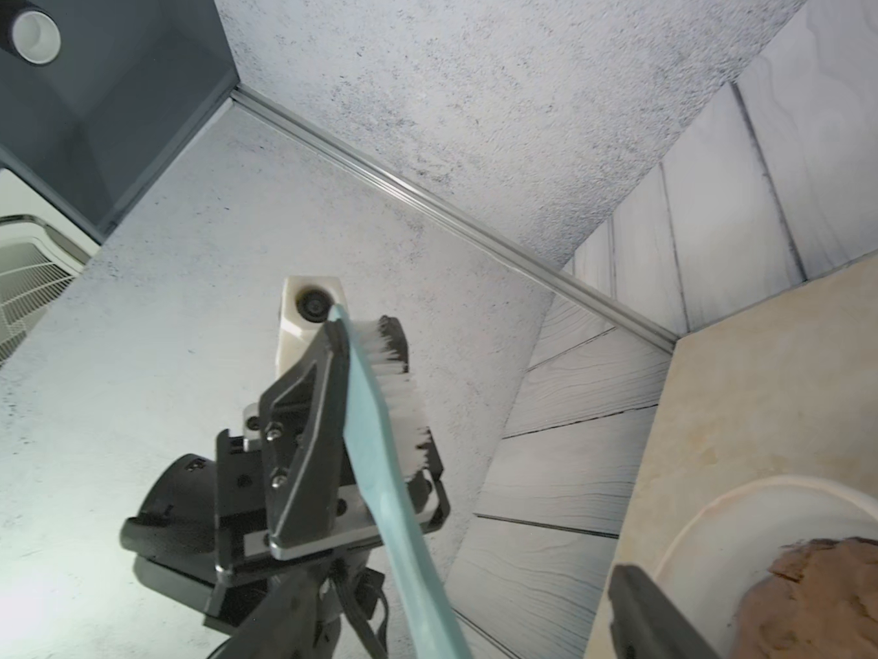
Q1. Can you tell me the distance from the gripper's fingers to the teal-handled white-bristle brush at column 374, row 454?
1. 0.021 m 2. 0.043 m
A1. 2

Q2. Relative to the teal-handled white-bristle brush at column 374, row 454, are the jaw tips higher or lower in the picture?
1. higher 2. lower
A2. 2

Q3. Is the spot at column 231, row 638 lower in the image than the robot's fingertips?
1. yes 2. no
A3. 1

